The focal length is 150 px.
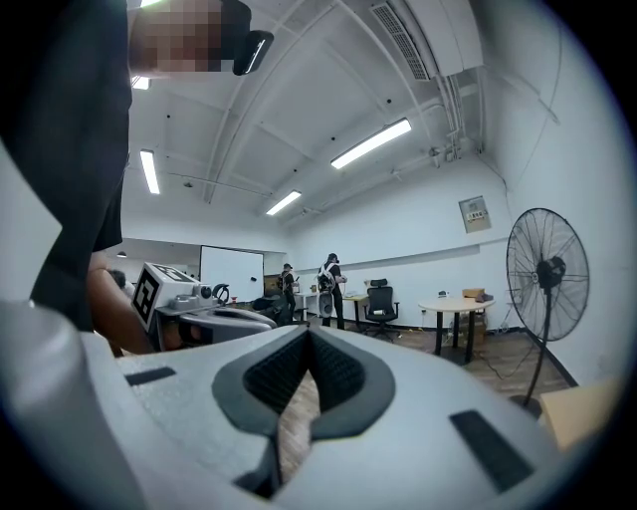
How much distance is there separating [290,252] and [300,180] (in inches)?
112.84

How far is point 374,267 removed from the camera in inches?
128.07

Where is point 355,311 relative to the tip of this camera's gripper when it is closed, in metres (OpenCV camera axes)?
(1.084, 1.270, 3.166)

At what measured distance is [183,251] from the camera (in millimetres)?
4487

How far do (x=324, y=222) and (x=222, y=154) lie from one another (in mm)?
3060

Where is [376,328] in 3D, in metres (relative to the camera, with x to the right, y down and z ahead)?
(1.436, 1.577, 2.854)

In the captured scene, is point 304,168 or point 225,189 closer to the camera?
point 304,168

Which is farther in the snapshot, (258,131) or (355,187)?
(355,187)

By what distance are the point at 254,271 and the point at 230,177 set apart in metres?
2.30

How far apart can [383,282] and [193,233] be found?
15.896ft

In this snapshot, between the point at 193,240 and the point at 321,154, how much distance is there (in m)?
3.76

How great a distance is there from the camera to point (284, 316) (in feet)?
8.34

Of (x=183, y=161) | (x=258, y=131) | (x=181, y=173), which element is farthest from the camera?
(x=181, y=173)

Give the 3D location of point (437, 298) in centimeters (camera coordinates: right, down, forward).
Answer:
(188.2, 64.7, 176.6)

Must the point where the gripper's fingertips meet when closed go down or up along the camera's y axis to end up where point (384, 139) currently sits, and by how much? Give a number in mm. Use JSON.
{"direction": "up", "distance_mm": 1527}

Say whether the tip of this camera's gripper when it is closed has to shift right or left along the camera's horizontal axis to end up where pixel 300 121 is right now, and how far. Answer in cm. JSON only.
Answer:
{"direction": "left", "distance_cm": 13.7}

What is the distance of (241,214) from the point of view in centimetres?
435.0

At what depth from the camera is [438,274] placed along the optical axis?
7.411ft

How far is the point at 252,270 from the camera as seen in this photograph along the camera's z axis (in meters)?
2.71

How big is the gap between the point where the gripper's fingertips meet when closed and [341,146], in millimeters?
3031

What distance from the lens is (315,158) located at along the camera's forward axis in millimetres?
2636

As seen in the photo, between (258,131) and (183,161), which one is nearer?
(258,131)

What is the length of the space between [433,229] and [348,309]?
8.491ft

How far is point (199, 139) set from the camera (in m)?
1.93

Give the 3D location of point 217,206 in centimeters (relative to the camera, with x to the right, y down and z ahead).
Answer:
(-265.9, -138.2, 385.4)

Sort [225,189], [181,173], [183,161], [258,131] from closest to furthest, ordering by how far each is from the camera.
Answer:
[258,131] → [183,161] → [181,173] → [225,189]

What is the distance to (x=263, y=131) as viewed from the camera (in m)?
2.06
